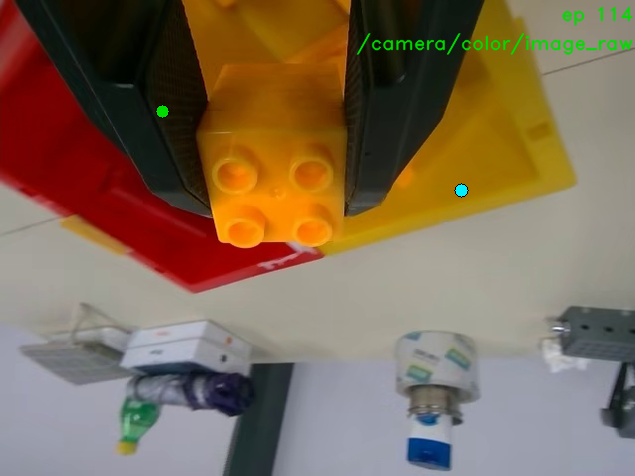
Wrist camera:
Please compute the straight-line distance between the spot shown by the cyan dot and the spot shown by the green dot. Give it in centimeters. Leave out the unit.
13.8
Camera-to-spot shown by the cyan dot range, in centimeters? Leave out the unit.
16.9
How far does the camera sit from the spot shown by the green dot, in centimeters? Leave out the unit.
6.2
